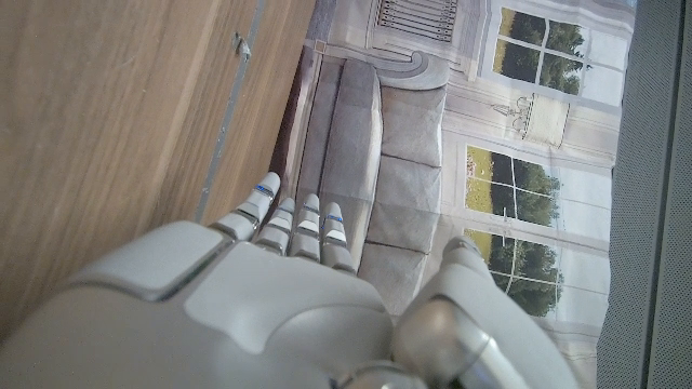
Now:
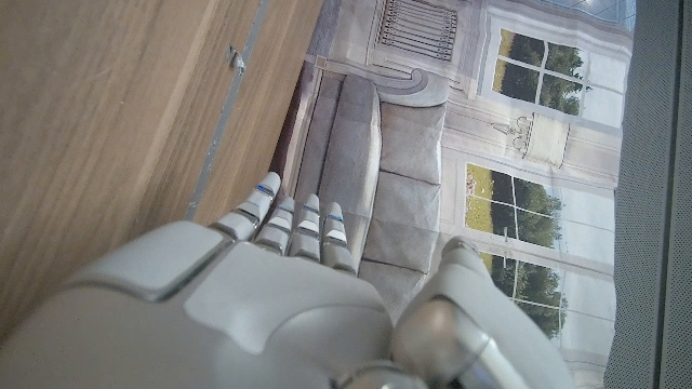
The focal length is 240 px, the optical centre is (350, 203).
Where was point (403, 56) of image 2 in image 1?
[403, 38]
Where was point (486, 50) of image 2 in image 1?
[486, 30]
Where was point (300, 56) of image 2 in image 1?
[299, 41]
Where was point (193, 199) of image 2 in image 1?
[205, 185]
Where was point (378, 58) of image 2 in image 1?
[378, 41]
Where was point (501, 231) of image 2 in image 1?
[500, 211]
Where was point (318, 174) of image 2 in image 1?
[321, 160]
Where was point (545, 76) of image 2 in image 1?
[546, 55]
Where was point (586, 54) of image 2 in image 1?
[587, 31]
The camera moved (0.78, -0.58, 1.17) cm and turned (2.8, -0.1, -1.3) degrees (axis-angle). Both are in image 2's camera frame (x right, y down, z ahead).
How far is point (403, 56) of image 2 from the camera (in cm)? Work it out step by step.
In image 1: (403, 38)
Lens distortion: small, but non-square pixels can throw off triangulation
Depth by eye: about 59.0 cm
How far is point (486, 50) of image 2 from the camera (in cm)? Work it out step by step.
In image 1: (486, 30)
Lens distortion: small, but non-square pixels can throw off triangulation
Depth by eye: about 61.2 cm
